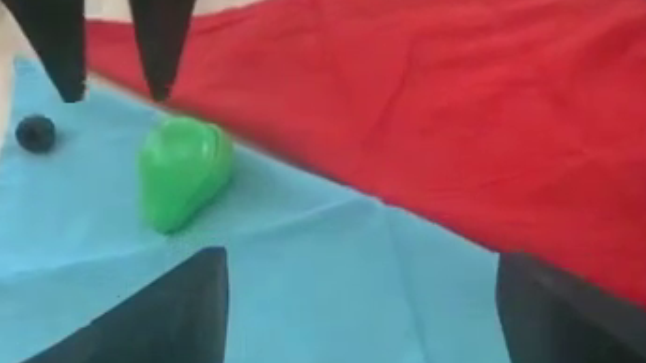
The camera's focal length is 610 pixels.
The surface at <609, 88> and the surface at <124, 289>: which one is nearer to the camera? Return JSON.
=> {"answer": "surface at <124, 289>"}
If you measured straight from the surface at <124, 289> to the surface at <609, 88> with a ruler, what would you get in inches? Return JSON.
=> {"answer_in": 11.4}
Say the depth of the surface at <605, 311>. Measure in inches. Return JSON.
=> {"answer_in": 3.1}
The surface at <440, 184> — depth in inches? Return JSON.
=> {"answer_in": 12.5}
